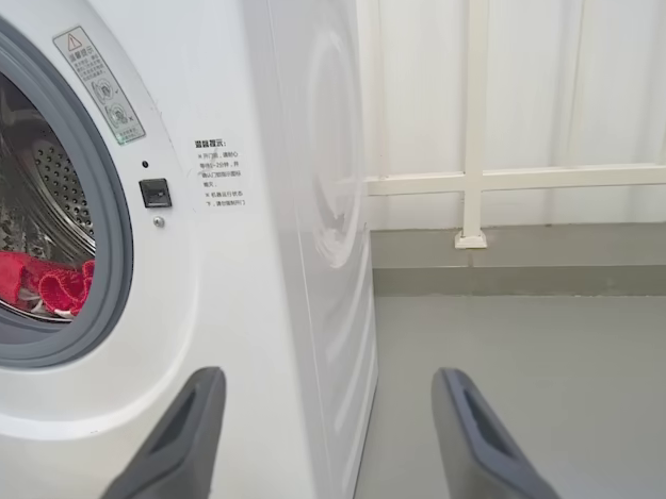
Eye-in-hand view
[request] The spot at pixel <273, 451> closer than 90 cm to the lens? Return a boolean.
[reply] true
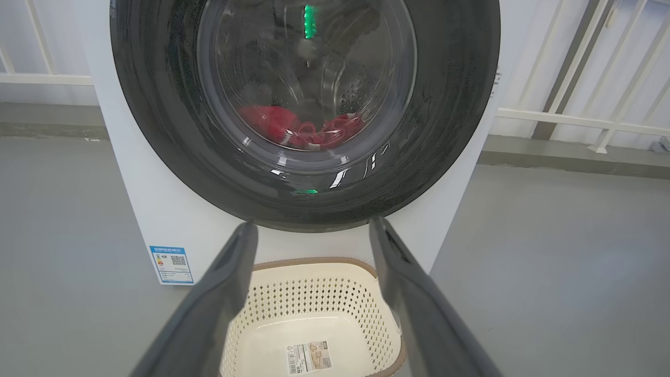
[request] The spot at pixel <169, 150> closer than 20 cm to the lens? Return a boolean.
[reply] false
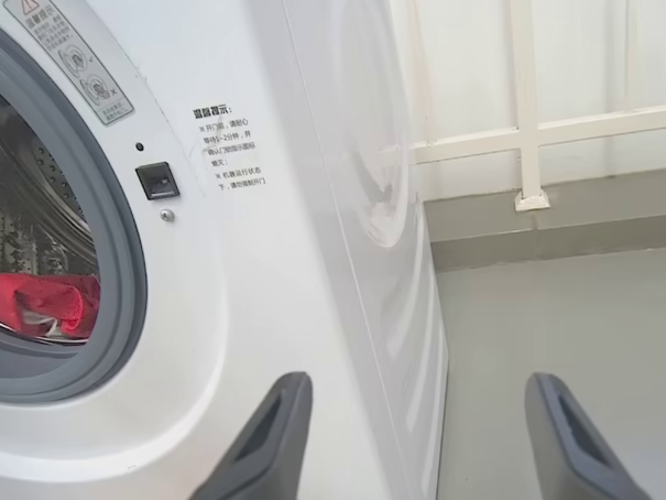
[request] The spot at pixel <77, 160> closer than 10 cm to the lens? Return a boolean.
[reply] false
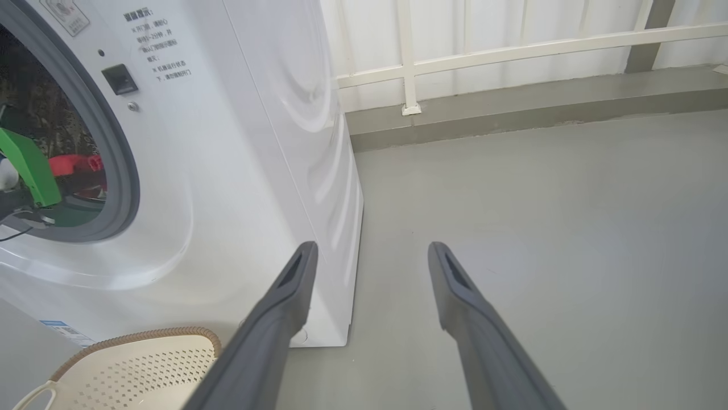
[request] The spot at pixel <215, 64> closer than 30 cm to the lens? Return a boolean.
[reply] true
